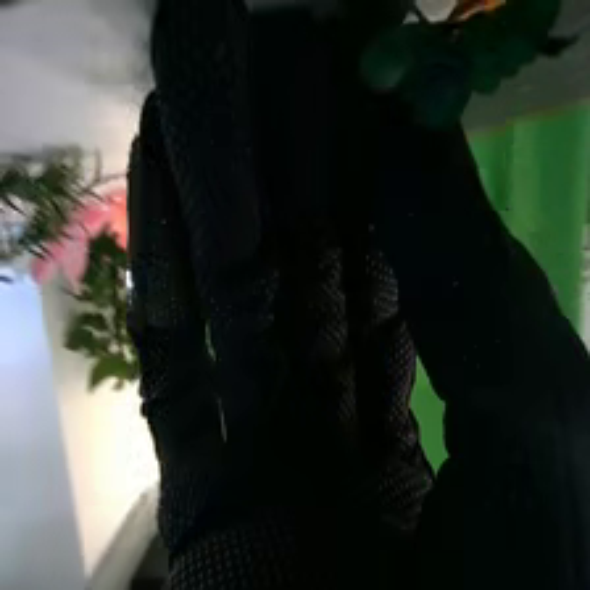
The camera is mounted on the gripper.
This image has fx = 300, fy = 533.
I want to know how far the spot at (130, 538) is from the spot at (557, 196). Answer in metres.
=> 3.798 m
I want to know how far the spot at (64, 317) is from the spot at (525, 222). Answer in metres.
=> 3.298 m
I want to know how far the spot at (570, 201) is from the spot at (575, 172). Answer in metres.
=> 0.063 m
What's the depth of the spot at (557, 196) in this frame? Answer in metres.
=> 1.163 m
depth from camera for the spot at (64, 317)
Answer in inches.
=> 102.1 in
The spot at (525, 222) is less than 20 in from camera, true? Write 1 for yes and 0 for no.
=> 0
